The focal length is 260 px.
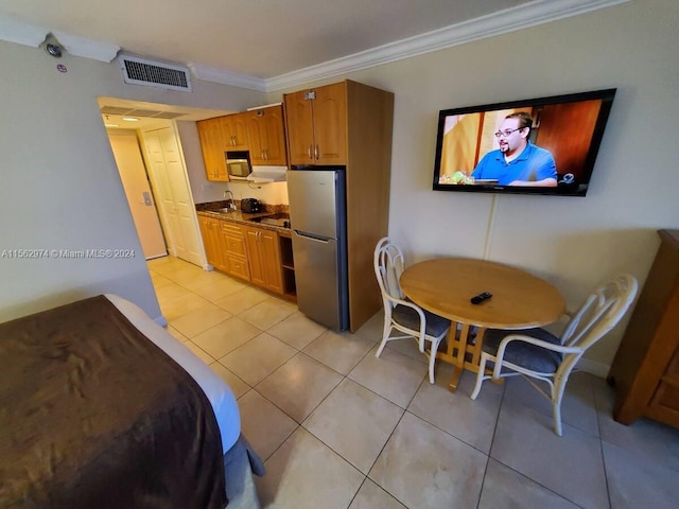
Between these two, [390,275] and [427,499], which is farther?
[390,275]

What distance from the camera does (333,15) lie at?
1.75m

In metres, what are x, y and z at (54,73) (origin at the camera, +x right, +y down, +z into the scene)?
(-2.09, -1.33, 1.91)

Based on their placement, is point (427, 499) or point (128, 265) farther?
point (128, 265)

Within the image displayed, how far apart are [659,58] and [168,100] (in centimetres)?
367

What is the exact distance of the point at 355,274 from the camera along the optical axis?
2445 mm

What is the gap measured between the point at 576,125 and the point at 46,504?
9.47 feet

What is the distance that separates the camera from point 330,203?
2156 mm

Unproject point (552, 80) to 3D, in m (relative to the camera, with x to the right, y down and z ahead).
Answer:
(1.41, -1.15, 1.72)

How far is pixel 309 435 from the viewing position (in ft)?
5.29

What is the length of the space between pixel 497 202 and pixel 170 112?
138 inches

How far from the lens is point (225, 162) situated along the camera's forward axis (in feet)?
11.4

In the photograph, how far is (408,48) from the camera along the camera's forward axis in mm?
2145

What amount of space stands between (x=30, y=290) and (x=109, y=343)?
4.25 ft

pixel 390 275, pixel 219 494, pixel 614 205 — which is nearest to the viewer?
pixel 219 494

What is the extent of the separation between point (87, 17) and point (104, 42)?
0.42 metres

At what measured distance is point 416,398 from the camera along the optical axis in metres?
1.84

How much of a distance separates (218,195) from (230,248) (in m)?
1.07

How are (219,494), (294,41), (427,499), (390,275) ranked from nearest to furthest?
1. (219,494)
2. (427,499)
3. (294,41)
4. (390,275)

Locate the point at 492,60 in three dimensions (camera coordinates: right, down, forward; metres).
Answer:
(1.11, -1.40, 1.89)

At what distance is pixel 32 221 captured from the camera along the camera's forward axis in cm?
193

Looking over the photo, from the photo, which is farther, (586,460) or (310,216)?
(310,216)

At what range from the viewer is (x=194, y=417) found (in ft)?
3.35
